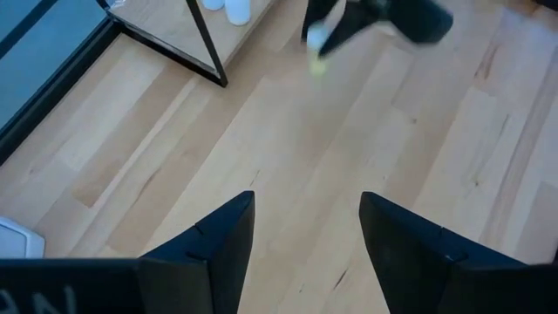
(1) Please identify which of the spot at pixel 109,119 and the spot at pixel 367,207 is nearest the camera.
Solution: the spot at pixel 367,207
(2) Compute the norm of the vector from the spot at pixel 356,221 to the spot at pixel 546,162. Round it.
Solution: 29 centimeters
(3) Distance of the spot at pixel 500,220 from camera < 60 centimeters? (Y/N)
Solution: Y
(4) depth of the spot at pixel 546,162
Round it.
Solution: 40 centimeters
(5) 20 centimeters — is the spot at pixel 358,244 closer than that to the camera? (Y/N)
Solution: N
